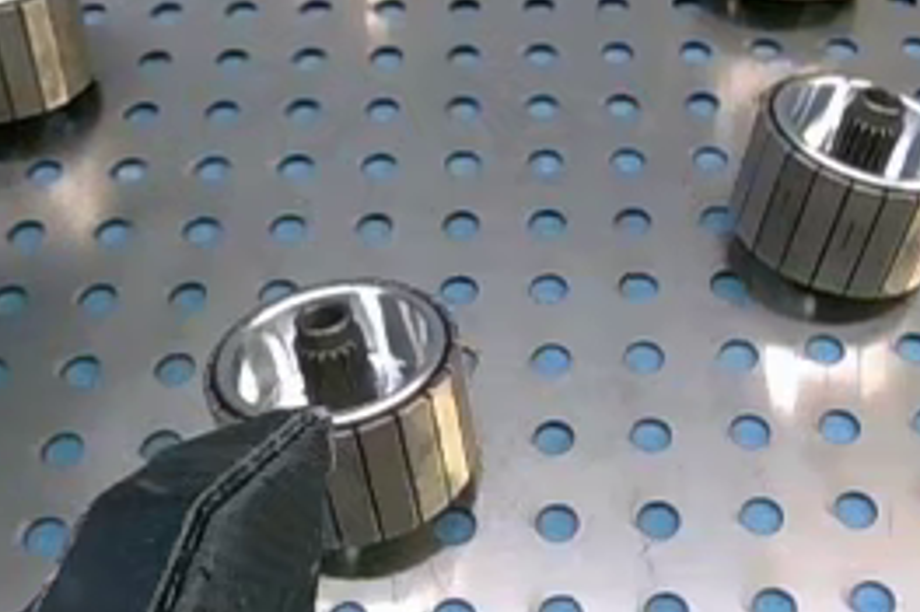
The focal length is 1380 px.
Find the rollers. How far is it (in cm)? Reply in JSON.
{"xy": [851, 183], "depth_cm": 21.1}
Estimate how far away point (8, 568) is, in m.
0.197
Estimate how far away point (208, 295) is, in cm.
23.1
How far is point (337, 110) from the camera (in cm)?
26.0
